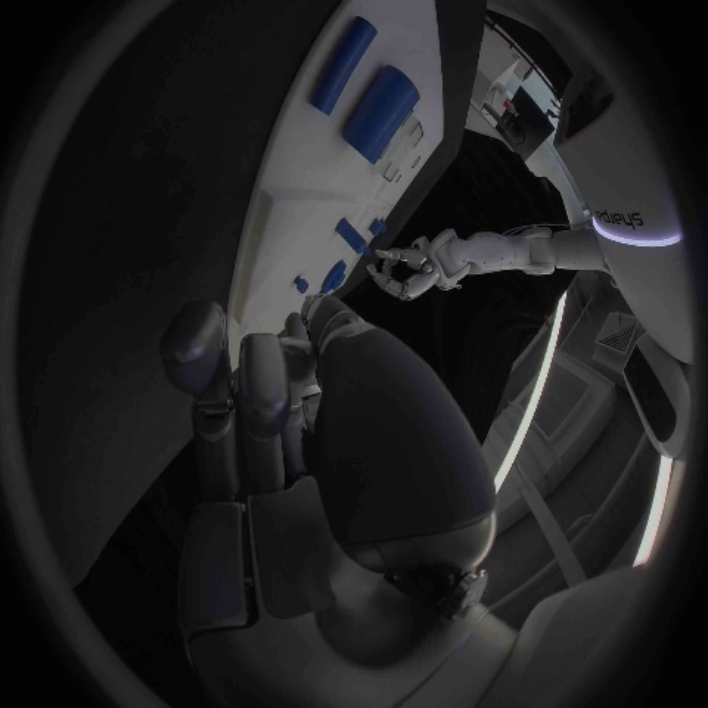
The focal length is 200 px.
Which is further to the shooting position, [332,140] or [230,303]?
[230,303]

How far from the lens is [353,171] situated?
0.16 metres

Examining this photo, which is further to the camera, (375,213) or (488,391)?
(488,391)

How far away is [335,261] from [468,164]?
1431mm

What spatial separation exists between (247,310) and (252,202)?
2.85 inches

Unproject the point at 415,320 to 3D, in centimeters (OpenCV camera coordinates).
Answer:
(35.2, -13.8, 101.4)

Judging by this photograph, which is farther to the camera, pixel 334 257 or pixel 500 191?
pixel 500 191

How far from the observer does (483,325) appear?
1042 millimetres

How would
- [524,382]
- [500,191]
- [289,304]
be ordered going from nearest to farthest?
[289,304], [500,191], [524,382]

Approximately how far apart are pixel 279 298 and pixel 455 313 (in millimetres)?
1070

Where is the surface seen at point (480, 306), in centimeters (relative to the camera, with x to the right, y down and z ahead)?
(78.4, -22.6, 102.6)

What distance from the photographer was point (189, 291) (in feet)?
0.34

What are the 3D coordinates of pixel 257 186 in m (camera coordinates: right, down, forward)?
(-0.054, -0.079, 0.094)

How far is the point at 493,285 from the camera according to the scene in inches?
39.99

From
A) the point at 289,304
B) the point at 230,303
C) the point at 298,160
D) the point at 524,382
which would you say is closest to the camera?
the point at 298,160

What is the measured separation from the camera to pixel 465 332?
1040mm

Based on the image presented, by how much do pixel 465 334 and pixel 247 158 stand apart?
1.21 m

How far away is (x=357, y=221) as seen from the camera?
0.26 metres

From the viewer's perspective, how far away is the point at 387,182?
24.0 cm

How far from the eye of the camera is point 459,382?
3.532 feet

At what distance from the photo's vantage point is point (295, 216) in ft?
0.42

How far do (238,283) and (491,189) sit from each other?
1661mm

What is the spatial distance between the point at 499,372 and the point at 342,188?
1.39m
